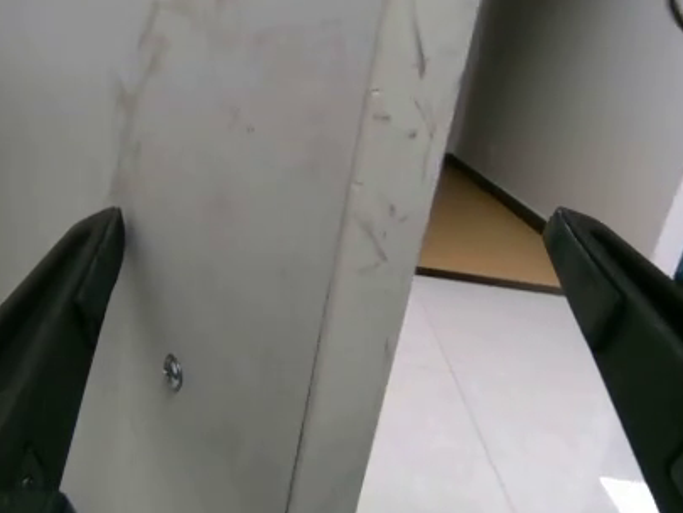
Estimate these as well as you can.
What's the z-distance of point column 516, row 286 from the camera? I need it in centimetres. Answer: The camera is 205.4 cm from point column 516, row 286.
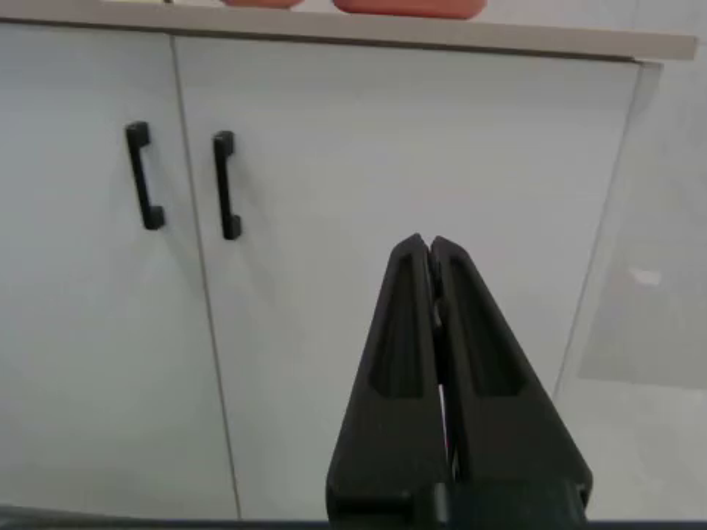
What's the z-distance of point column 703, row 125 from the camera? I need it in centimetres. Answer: The camera is 86.8 cm from point column 703, row 125.
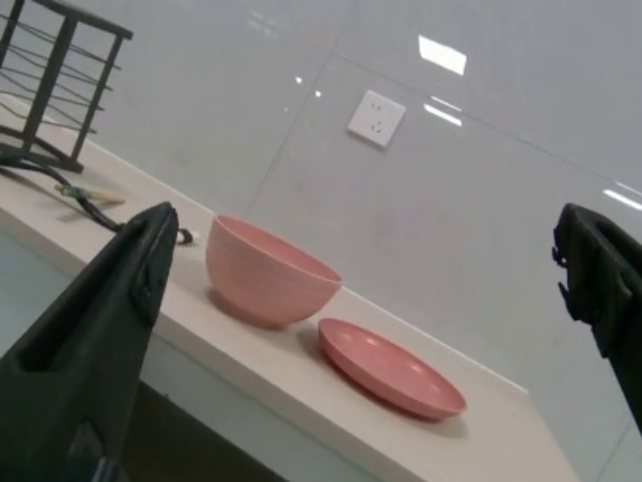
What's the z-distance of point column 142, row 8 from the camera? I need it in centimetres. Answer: The camera is 111.7 cm from point column 142, row 8.
